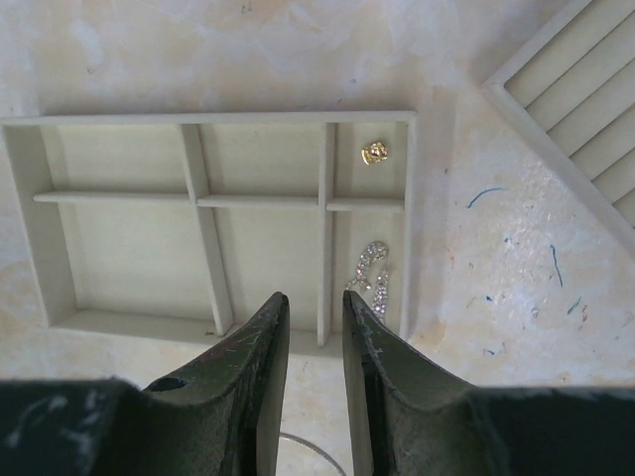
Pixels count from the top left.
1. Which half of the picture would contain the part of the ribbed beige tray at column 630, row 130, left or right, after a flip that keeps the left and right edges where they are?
right
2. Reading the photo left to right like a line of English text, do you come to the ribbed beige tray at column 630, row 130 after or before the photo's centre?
after
